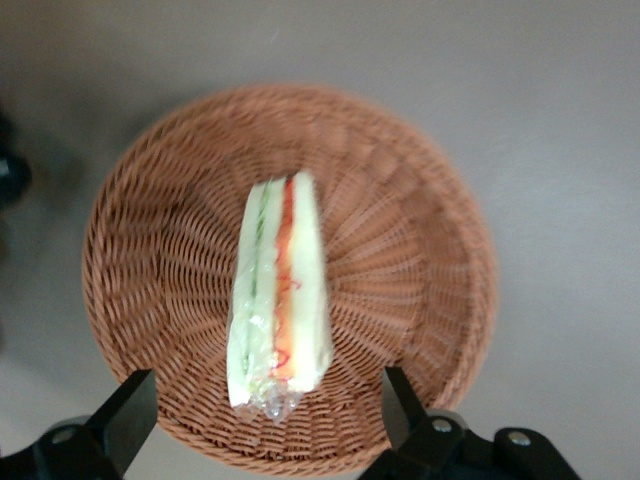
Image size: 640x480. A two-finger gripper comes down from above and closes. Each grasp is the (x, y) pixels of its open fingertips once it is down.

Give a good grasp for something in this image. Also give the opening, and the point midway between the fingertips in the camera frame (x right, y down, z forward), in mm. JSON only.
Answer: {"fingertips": [[215, 352], [347, 355]], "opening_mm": 81, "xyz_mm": [-25, 66, 235]}

